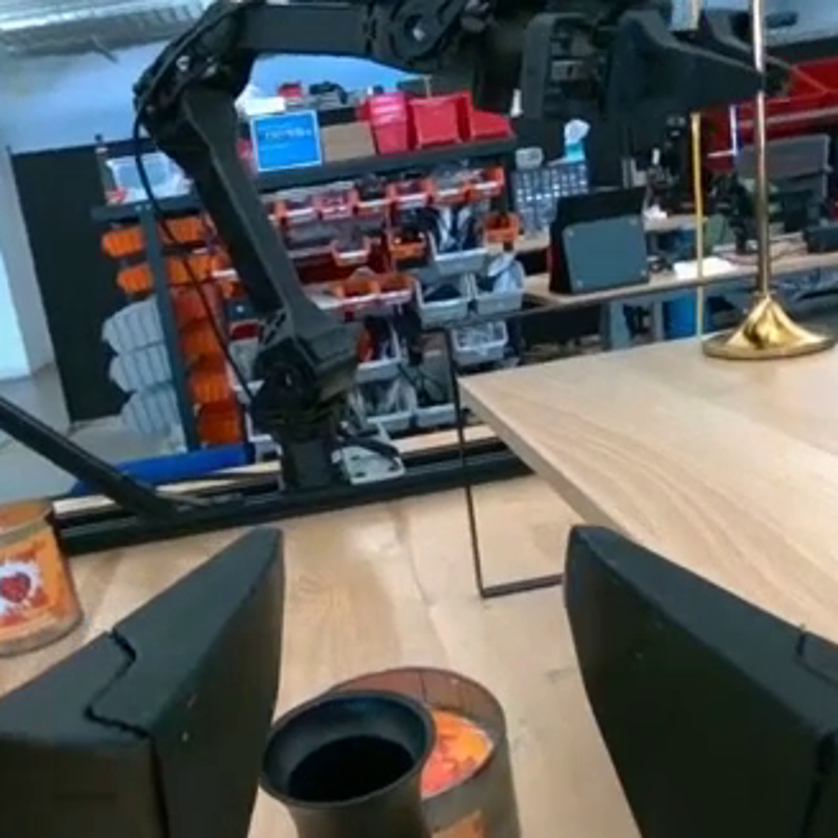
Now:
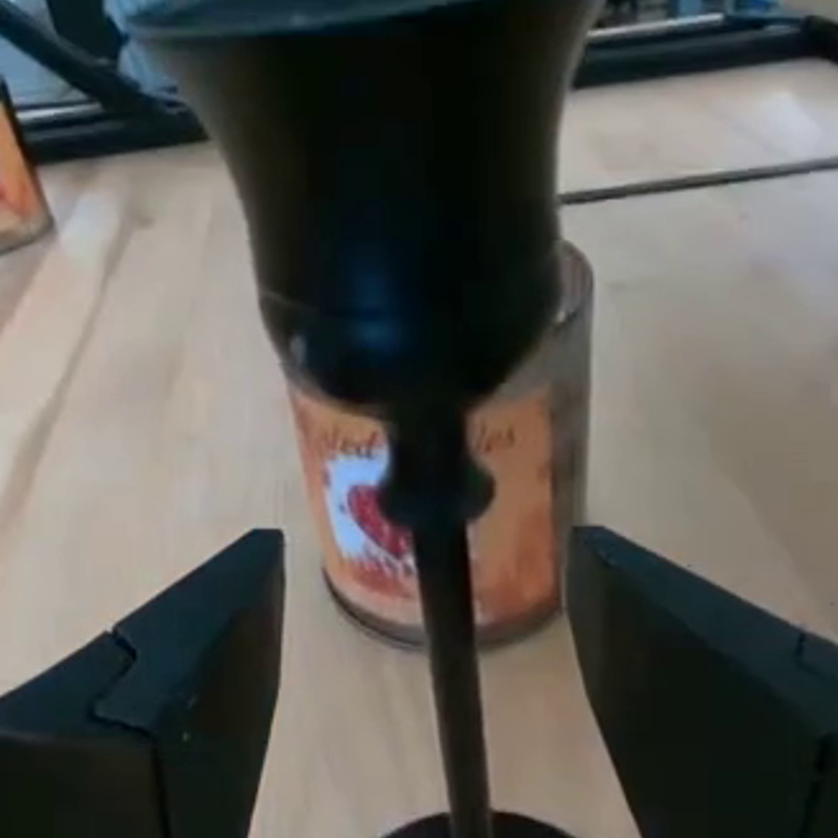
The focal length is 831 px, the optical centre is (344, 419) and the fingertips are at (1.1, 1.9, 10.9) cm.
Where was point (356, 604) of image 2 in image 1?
out of view
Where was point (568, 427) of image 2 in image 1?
out of view
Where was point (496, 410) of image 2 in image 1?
[444, 832]
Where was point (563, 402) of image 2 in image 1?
[492, 820]
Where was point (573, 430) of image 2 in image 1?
out of view
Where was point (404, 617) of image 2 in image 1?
out of view
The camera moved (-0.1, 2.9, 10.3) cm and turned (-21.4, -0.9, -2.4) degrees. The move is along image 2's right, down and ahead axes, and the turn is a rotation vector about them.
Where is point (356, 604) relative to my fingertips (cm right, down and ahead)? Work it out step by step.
Same point in image 1: out of view, so can't triangulate
Depth ≈ 22.1 cm
Right of the camera = (x − centre x) × depth ÷ focal length = (356 − 344) × 22.1 ÷ 831 = 0.3 cm
Down from the camera = (y − centre y) × depth ÷ focal length = (604 − 419) × 22.1 ÷ 831 = 4.9 cm
Offset = (right, down, depth) − fingertips = (0.3, 4.9, 22.1) − (1.1, 1.9, 10.9) = (-0.8, 3.0, 11.2) cm
Between the fingers? no
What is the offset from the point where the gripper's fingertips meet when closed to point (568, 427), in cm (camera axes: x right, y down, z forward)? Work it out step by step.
Same point in image 1: out of view, so can't triangulate
Depth ≈ 19.5 cm
Right of the camera = (x − centre x) × depth ÷ focal length = (568 − 344) × 19.5 ÷ 831 = 5.3 cm
Down from the camera = (y − centre y) × depth ÷ focal length = (427 − 419) × 19.5 ÷ 831 = 0.2 cm
Offset = (right, down, depth) − fingertips = (5.3, 0.2, 19.5) − (1.1, 1.9, 10.9) = (4.2, -1.7, 8.6) cm
Between the fingers? no
